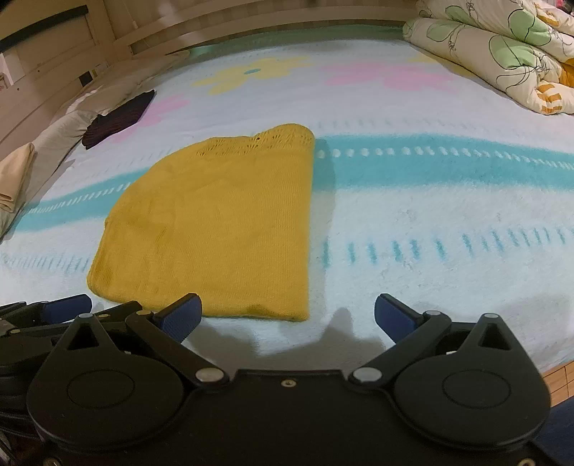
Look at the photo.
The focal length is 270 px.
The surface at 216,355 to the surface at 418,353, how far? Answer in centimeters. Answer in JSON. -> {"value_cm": 12.9}
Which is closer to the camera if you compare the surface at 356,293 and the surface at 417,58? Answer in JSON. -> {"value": "surface at 356,293"}
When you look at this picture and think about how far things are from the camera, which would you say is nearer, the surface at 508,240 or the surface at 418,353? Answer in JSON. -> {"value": "surface at 418,353"}
